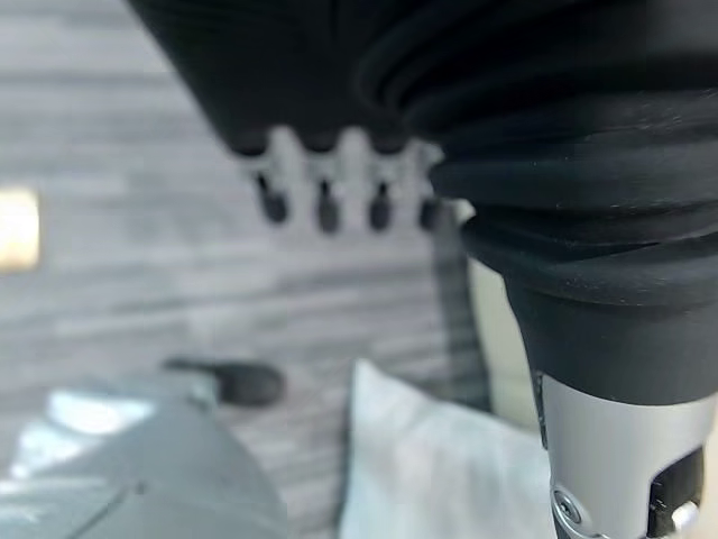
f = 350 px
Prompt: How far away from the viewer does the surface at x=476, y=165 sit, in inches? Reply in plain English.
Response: 2.5 in from the camera.

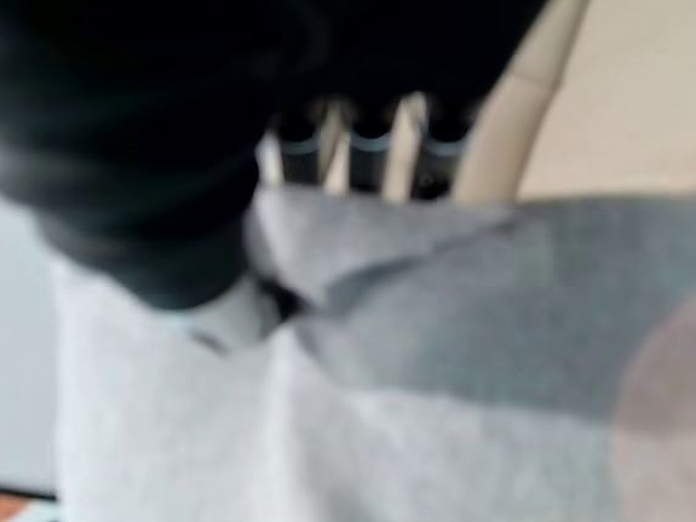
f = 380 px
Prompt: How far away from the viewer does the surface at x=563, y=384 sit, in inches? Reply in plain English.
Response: 4.2 in from the camera.

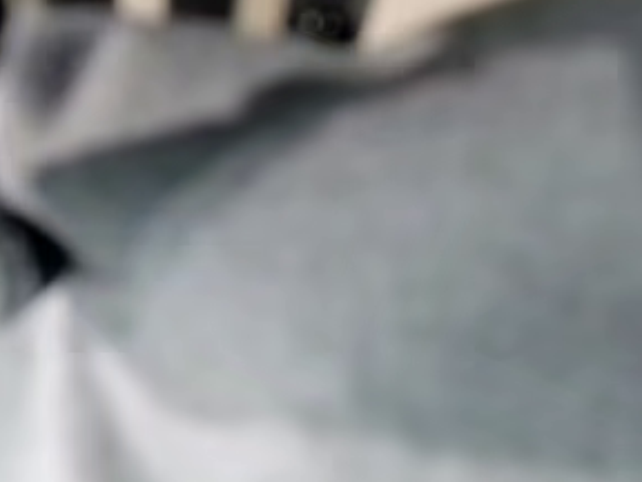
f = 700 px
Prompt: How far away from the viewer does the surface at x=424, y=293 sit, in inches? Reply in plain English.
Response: 4.0 in from the camera.

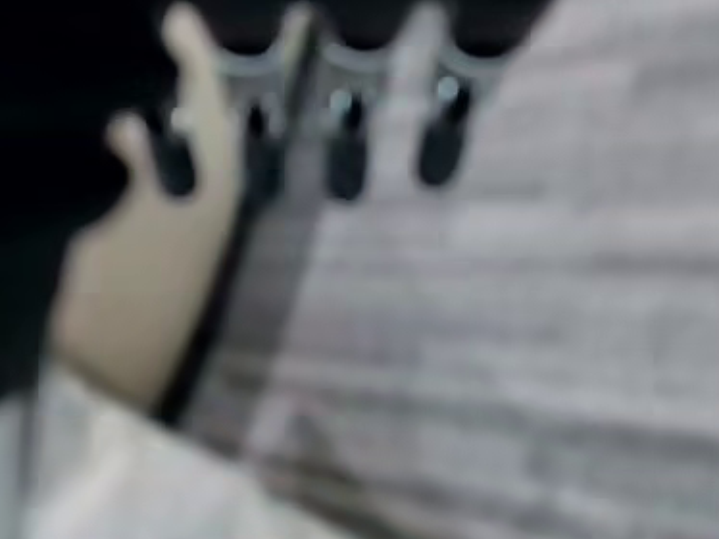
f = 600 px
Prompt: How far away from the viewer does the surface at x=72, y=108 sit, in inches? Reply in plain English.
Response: 2.3 in from the camera.

